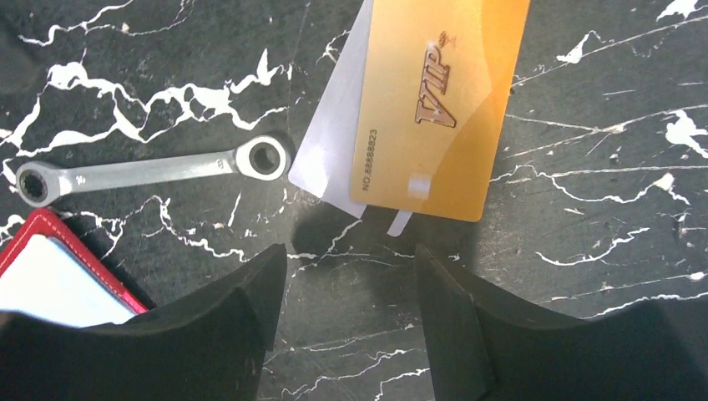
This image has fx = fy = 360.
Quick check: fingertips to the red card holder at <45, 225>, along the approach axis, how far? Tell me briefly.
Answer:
Still 2.5 cm.
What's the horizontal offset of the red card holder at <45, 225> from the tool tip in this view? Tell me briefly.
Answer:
From here, 14.8 cm left.
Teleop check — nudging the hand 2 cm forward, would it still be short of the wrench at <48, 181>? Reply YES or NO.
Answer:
YES
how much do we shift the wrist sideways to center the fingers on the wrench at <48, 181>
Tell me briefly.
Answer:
Approximately 14.3 cm left.
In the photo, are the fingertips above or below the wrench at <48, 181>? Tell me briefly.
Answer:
The fingertips appear below the wrench at <48, 181> in the photo.
